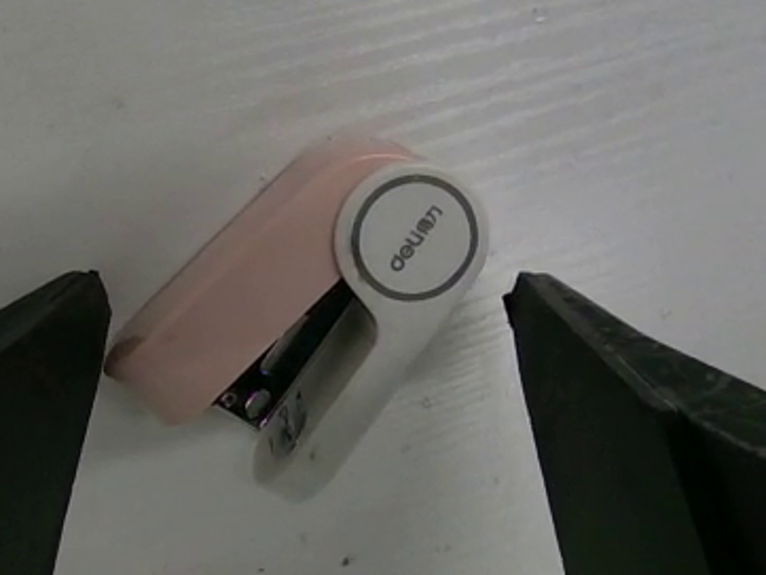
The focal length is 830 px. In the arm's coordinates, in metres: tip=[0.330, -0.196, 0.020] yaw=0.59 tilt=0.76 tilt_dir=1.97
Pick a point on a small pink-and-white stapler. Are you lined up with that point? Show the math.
Small pink-and-white stapler: pixel (295, 324)
Going straight down, the gripper lands at: (307, 290)
Gap right in the image ≈ -0.003 m
Gap up in the image ≈ -0.005 m
Image right, in the arm's axes = (cos(yaw), sin(yaw)) = (cos(0.59), sin(0.59)) = (0.831, 0.556)
Image up, in the arm's axes = (-sin(yaw), cos(yaw)) = (-0.556, 0.831)
Move = gap right · image right + gap up · image up = -0.003 · (0.831, 0.556) + (-0.005) · (-0.556, 0.831) = (0.000, -0.006) m
New position = tip + move = (0.330, -0.196) + (0.000, -0.006) = (0.330, -0.202) m
Distance to move = √(0.000² + (-0.006)²) = 0.006 m
Lined up (within 0.02 m)? 0.006 < 0.02, so yes
